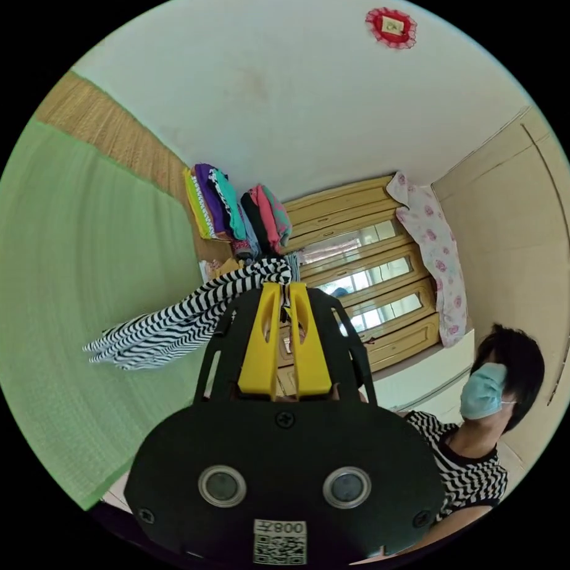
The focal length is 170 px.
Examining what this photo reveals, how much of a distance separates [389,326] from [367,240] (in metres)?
0.77

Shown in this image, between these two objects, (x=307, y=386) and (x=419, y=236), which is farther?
(x=419, y=236)

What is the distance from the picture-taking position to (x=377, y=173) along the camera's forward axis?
4.049 ft

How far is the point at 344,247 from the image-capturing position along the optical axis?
137.5cm

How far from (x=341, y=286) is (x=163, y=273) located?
1.28 meters

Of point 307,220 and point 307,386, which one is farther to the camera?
point 307,220

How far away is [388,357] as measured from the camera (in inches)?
53.54

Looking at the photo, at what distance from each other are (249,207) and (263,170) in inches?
9.99

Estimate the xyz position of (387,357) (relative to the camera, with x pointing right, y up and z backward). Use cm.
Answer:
(94.8, -66.1, -136.2)

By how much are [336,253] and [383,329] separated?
78.6cm

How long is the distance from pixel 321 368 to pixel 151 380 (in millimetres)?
365

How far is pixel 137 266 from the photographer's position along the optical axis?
0.32 meters

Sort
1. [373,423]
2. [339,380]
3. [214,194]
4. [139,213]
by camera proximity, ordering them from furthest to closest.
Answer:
[214,194] → [139,213] → [339,380] → [373,423]

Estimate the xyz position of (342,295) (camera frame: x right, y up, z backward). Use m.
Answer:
(0.479, -0.086, -1.407)

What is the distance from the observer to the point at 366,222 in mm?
1308

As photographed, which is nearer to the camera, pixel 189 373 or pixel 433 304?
pixel 189 373

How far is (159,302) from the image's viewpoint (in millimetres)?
362

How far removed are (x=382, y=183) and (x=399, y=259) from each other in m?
0.70

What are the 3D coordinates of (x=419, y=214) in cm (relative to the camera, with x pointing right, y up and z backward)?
(118.0, 62.5, -118.8)

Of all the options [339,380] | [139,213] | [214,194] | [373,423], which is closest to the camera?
[373,423]

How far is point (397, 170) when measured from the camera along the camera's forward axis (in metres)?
1.21

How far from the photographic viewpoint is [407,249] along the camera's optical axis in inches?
50.32

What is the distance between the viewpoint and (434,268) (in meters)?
1.14
